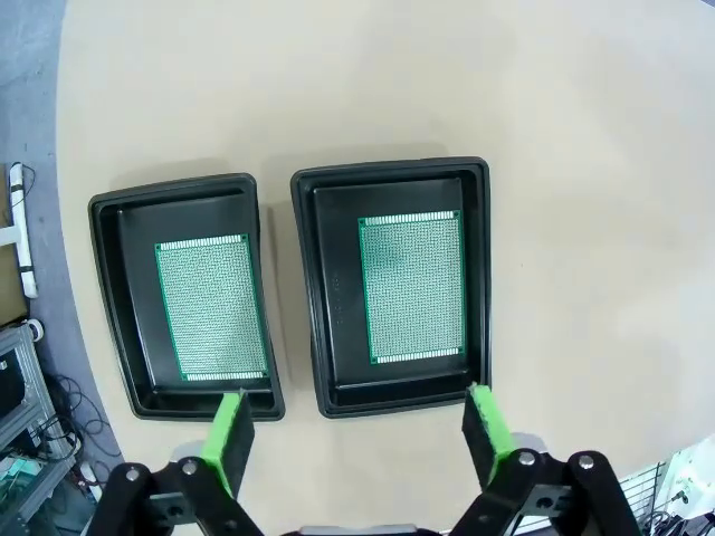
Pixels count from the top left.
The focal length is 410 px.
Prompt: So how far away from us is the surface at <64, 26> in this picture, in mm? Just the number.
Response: 248

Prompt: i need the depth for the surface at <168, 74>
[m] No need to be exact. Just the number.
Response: 0.27

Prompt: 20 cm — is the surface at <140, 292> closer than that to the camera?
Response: no

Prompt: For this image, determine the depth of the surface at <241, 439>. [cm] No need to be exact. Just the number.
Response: 13

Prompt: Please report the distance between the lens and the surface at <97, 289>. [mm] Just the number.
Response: 302

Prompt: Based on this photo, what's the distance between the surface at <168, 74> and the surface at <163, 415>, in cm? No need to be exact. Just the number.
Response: 28

